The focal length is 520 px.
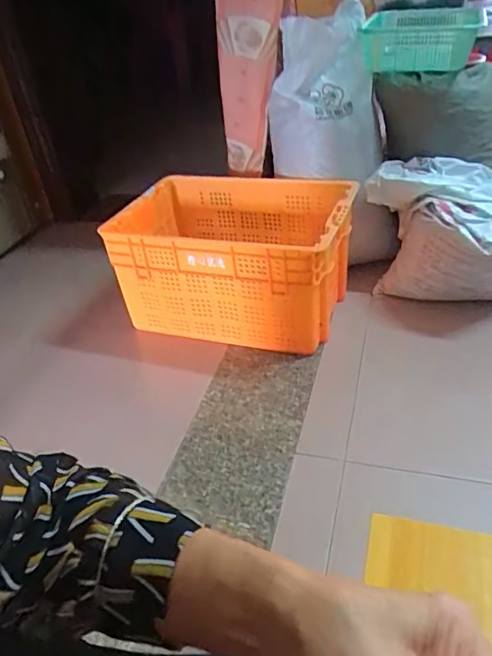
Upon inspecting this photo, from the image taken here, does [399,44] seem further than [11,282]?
No

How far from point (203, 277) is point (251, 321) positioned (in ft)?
0.530

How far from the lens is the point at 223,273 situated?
1.233 m

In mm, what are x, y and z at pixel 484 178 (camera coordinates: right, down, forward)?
(649, -406, 1416)

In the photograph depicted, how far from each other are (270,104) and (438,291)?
67.4 cm

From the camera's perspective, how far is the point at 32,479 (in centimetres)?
31.6

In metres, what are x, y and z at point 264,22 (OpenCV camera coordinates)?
(0.044, -0.735, 1.253)

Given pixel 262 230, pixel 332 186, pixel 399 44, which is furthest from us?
pixel 262 230

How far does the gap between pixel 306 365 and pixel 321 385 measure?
0.646 m

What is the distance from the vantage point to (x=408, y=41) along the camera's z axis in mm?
1244

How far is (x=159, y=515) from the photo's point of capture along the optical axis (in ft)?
1.017

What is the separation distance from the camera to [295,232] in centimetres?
148.5

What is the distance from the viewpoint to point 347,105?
4.375 ft

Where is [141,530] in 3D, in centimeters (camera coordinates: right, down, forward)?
(-6.0, 11.8, 30.2)

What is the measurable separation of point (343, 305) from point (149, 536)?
57.03 inches

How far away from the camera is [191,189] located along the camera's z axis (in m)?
1.527

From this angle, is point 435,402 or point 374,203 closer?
point 374,203

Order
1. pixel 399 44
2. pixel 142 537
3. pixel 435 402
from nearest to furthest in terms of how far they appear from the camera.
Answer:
pixel 142 537, pixel 399 44, pixel 435 402

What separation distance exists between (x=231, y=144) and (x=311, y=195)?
0.993 ft

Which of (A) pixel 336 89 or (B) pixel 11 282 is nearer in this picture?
(A) pixel 336 89

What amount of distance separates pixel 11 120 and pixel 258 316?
4.213 ft

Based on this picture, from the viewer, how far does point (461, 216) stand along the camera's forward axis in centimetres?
126.6

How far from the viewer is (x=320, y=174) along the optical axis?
157.1 centimetres
